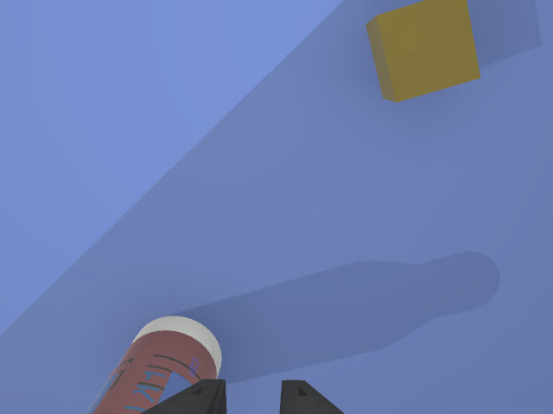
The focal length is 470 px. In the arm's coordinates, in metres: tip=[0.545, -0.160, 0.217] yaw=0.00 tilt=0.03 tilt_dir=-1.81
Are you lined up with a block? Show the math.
Block: at (422, 48)
Going straight down, the gripper lands at: (284, 215)
Error right in the image ≈ 0.055 m
Error up in the image ≈ 0.078 m
Image right, in the arm's axes = (cos(yaw), sin(yaw)) = (cos(0.00), sin(0.00)) = (1.000, 0.000)
Image up, in the arm's axes = (-sin(yaw), cos(yaw)) = (0.000, 1.000)
Move = error right × image right + error up × image up = 0.055 × (1.000, 0.000) + 0.078 × (0.000, 1.000) = (0.055, 0.078) m
Goal = tip + move = (0.545, -0.160) + (0.055, 0.078) = (0.600, -0.082) m
Distance to move = √(0.055² + 0.078²) = 0.095 m
Lined up (within 0.02 m)? 0.095 ≥ 0.02, so no
